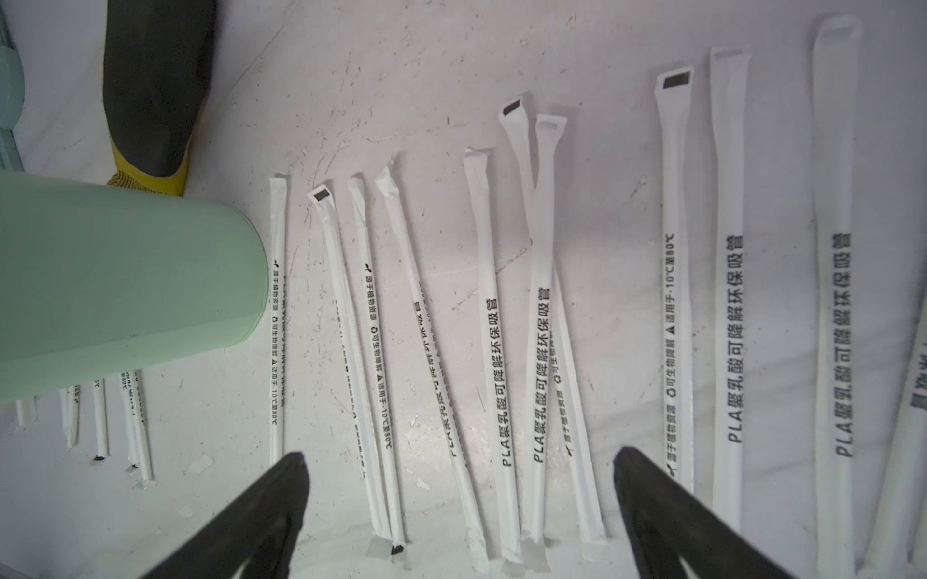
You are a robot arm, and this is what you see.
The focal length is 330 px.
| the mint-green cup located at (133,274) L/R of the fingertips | left |
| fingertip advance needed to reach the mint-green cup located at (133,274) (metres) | 0.085 |
